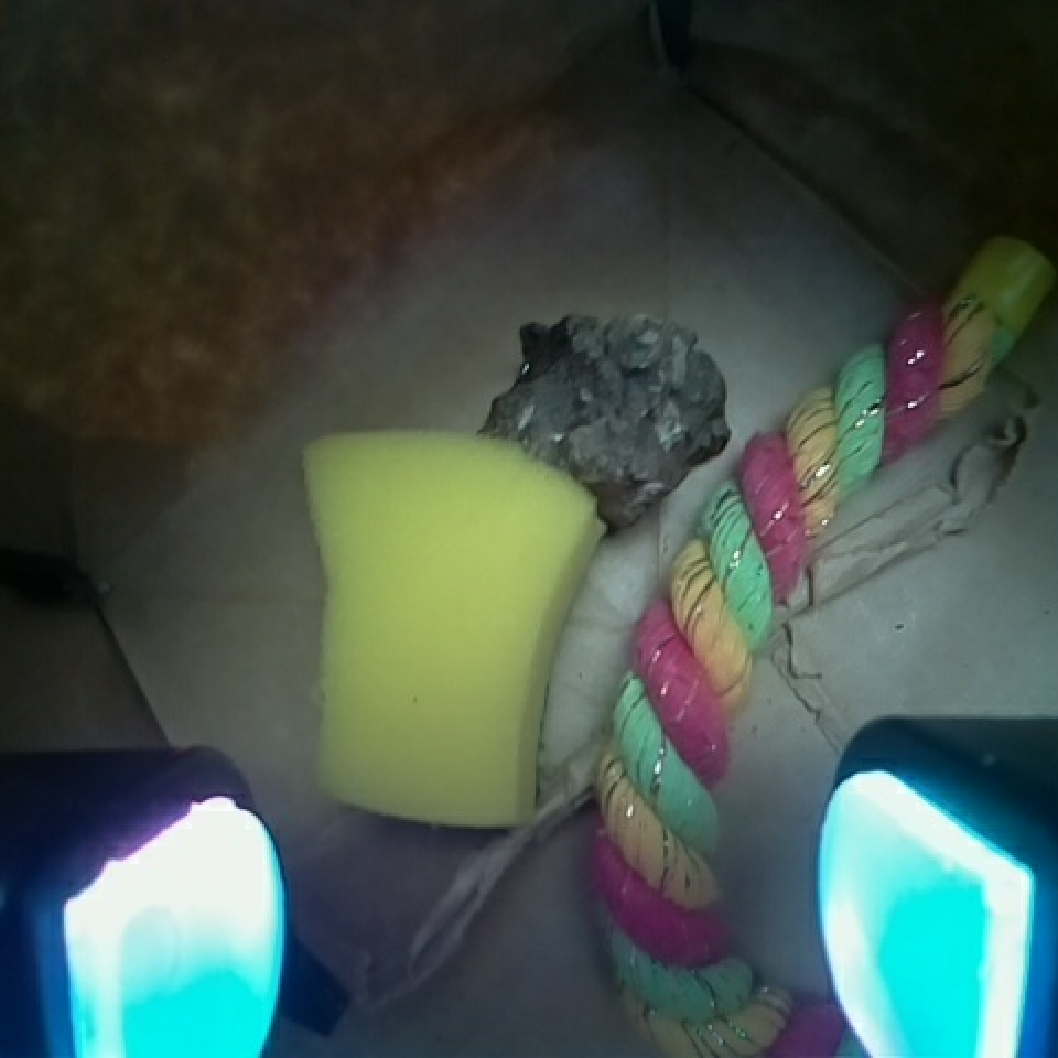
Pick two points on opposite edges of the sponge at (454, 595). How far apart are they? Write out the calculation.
Real size ~ 5.6 cm
Endpoints: (454, 435), (454, 823)
Size in pixels = 823 - 435 = 388 px
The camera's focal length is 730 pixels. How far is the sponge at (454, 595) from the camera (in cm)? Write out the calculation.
Distance = focal length * real size / size in pixels = 730 * 5.6 / 388 = 10.5 cm
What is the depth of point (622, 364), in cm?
11.4
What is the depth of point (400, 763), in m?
0.097
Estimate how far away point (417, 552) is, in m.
0.106
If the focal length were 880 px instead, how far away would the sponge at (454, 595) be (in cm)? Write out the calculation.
Distance = focal length * real size / size in pixels = 880 * 5.6 / 388 = 12.7 cm
